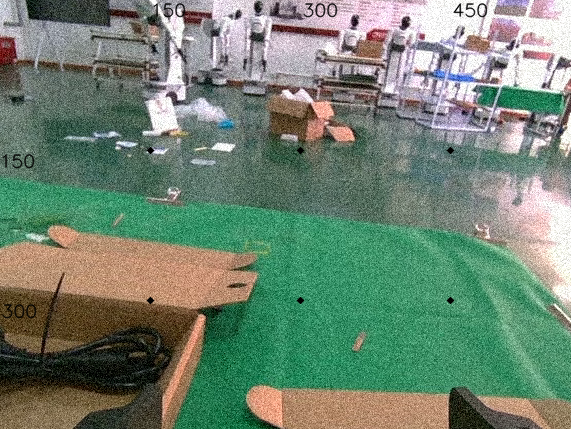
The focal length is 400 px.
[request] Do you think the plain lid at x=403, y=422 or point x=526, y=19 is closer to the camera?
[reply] The plain lid at x=403, y=422 is in front.
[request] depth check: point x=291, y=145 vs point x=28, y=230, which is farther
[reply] Point x=291, y=145 lies farther out.
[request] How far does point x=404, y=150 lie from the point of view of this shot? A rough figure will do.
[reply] 14 feet.
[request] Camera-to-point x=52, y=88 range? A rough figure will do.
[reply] It's 17 feet away.
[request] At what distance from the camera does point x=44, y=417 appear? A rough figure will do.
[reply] The camera is 1 foot from point x=44, y=417.
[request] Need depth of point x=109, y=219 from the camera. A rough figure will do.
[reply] 2 feet, roughly.
